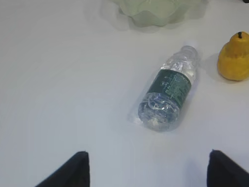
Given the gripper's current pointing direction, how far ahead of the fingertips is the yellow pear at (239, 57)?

Something like 287 mm.

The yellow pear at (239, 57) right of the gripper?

Yes.

